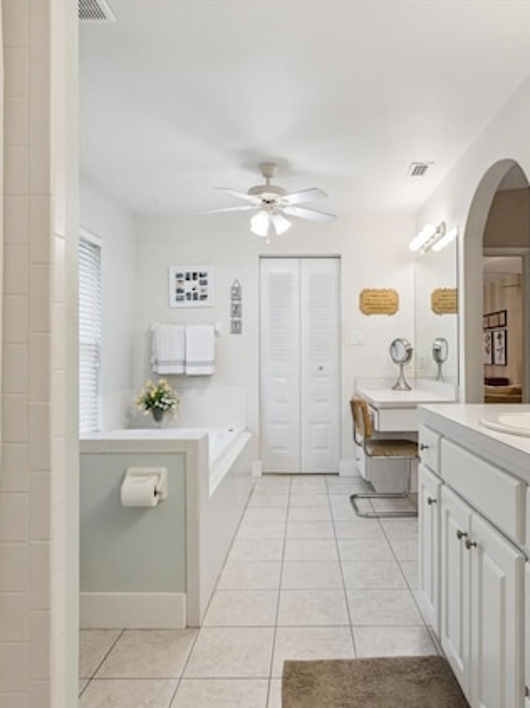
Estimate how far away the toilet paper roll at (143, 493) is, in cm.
192.0
